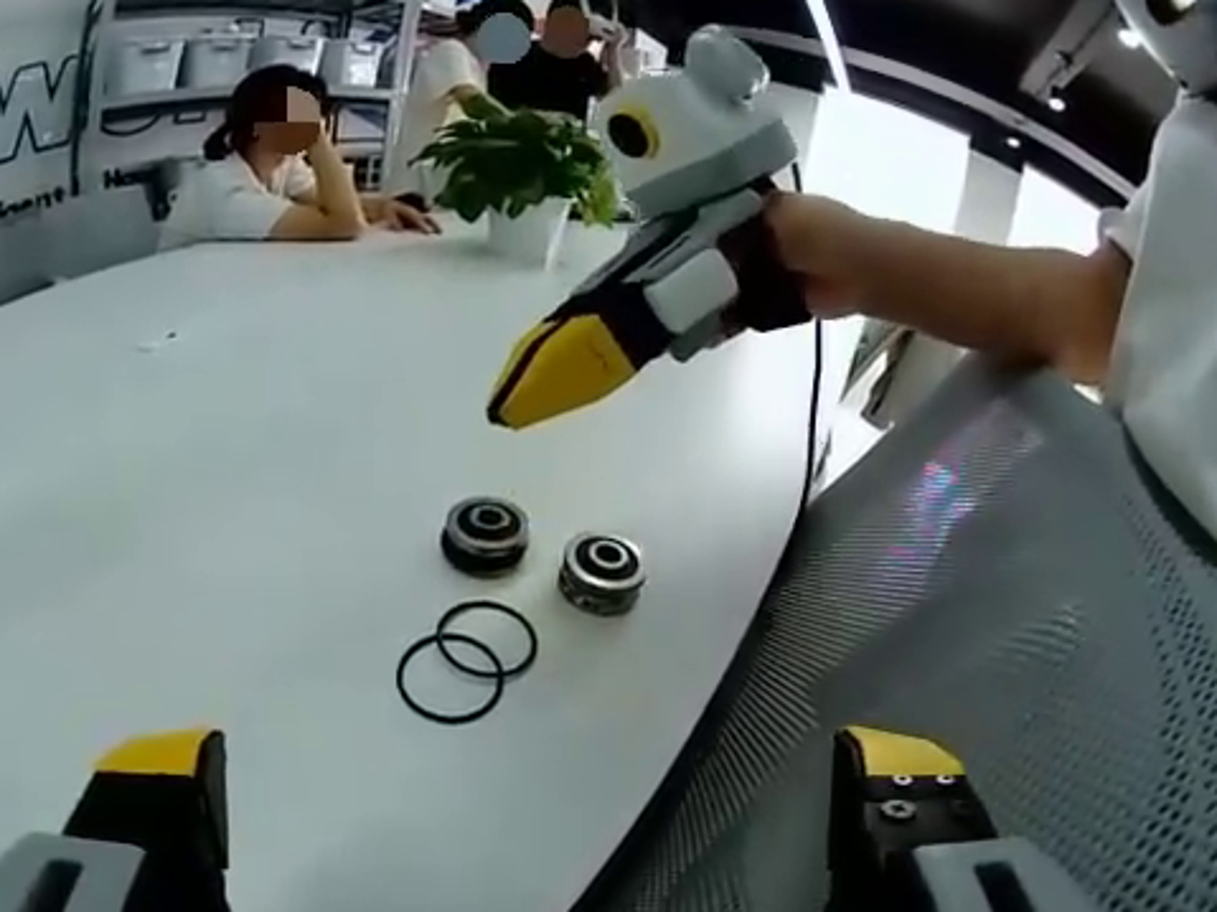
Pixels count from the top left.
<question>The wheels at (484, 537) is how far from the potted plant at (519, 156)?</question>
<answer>30.9 in</answer>
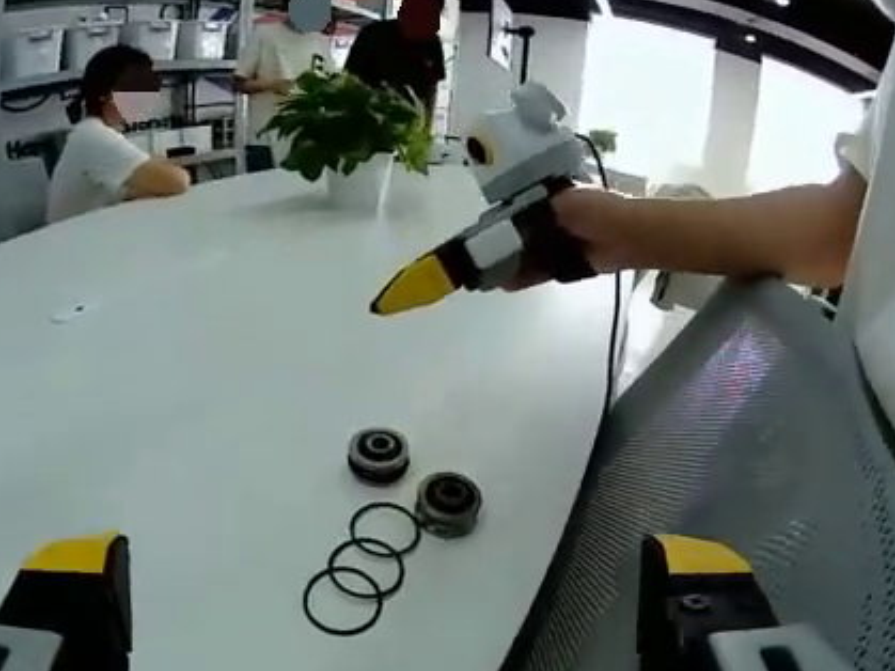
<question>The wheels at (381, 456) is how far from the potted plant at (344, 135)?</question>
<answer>29.8 in</answer>
